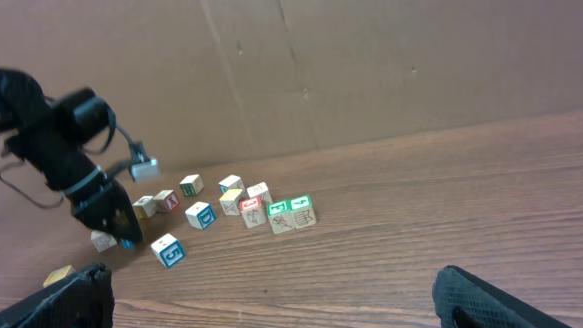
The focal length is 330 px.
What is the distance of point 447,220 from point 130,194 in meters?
0.661

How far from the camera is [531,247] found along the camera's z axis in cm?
30.8

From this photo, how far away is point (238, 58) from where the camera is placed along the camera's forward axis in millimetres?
615

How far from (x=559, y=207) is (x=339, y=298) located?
0.247 meters

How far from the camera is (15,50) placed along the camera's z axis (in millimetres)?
765

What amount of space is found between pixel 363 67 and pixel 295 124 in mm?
169

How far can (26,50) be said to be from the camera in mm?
754

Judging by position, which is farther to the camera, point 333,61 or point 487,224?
point 333,61

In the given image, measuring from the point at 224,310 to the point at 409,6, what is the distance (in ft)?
1.638

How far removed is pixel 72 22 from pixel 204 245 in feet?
1.937

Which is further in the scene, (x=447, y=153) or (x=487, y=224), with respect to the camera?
(x=447, y=153)

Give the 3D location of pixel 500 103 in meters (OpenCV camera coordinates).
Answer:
(0.339, -0.098, 0.534)

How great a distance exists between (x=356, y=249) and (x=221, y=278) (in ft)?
0.542

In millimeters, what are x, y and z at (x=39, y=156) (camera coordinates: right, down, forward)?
(-322, -10, 400)

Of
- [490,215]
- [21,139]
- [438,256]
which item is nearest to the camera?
[438,256]

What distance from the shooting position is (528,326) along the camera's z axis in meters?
0.067

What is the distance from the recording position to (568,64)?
48.6cm

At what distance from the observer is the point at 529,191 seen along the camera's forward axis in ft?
1.230

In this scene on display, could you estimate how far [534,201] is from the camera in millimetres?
360

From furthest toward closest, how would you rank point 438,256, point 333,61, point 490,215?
point 333,61 → point 490,215 → point 438,256

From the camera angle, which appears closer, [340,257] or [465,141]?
[340,257]

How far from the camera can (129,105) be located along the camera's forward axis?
74.2cm

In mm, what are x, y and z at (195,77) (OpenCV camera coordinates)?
(-197, -178, 658)
